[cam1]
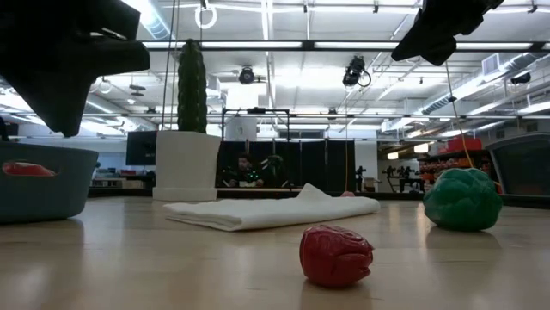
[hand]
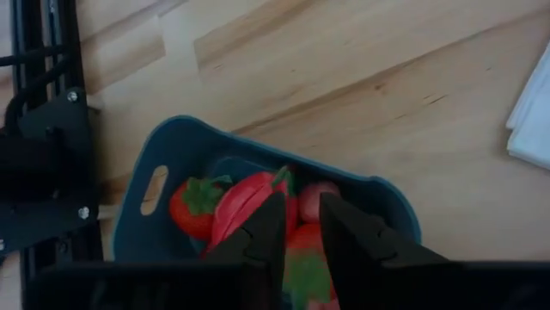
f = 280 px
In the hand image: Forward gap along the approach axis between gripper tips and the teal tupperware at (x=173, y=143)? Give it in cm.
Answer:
7.5 cm.
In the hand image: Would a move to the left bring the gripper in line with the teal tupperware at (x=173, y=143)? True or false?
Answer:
True.
